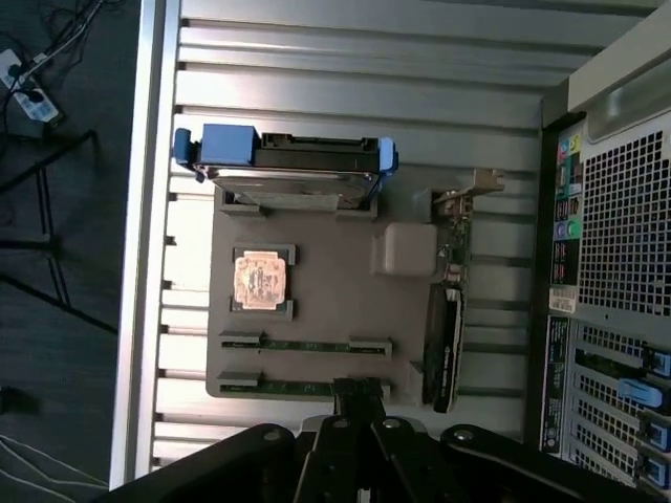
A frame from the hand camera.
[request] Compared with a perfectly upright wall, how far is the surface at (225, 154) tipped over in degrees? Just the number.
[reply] 90
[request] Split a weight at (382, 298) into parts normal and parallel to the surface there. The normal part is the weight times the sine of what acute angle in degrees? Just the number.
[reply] 88
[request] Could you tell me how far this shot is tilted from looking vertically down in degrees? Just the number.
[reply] 1
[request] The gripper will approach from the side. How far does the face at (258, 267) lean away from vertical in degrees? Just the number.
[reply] 88
